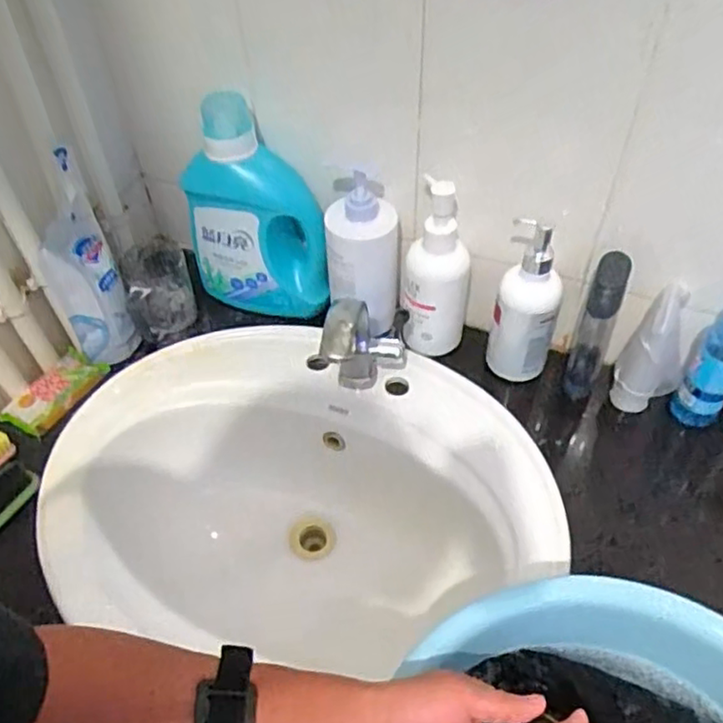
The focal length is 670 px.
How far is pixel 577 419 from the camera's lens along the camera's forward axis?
31.26 inches

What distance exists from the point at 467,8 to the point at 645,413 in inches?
18.69

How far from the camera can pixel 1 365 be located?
29.82 inches

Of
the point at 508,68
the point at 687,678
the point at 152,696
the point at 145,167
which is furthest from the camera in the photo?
the point at 145,167

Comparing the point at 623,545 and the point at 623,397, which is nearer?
the point at 623,545

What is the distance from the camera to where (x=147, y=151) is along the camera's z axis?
906 millimetres

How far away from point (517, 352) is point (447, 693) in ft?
1.437

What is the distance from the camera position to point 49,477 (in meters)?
0.713

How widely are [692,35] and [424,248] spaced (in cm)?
30.2

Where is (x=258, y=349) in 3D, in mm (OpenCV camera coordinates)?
(-129, -15, 829)

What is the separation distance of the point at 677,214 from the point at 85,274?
62.9 centimetres

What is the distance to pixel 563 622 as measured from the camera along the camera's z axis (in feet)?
1.660

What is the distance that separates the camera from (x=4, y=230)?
2.399 feet

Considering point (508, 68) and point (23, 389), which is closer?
point (508, 68)

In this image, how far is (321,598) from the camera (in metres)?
0.767

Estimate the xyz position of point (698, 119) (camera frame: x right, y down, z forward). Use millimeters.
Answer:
(294, -211, 595)

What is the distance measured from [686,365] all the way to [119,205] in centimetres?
70.1

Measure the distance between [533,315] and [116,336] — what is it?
0.499 meters

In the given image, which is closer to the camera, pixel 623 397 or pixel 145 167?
pixel 623 397

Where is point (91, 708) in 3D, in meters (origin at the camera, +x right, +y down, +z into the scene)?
(-0.156, 0.201, 0.377)

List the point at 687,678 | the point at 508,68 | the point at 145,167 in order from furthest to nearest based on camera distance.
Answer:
the point at 145,167 → the point at 508,68 → the point at 687,678

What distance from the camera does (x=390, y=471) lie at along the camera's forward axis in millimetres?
752

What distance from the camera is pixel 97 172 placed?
0.831 meters
